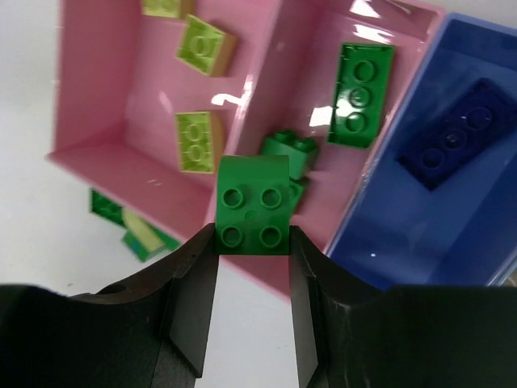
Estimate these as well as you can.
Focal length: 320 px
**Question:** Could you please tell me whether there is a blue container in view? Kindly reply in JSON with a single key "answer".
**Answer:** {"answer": "yes"}

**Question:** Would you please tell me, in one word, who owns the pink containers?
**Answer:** Unknown

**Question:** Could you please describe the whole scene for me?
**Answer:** A dark two-fingered gripper is holding a green toy brick above some open containers on a pale surface. Two pink containers hold yellow and green bricks, and a blue one beside them holds a dark blue brick. A few more bricks lie on the surface outside the containers.

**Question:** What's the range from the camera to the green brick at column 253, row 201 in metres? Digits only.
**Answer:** 0.133

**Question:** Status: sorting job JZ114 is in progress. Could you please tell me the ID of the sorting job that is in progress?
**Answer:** The sorting job in progress is JZ114.

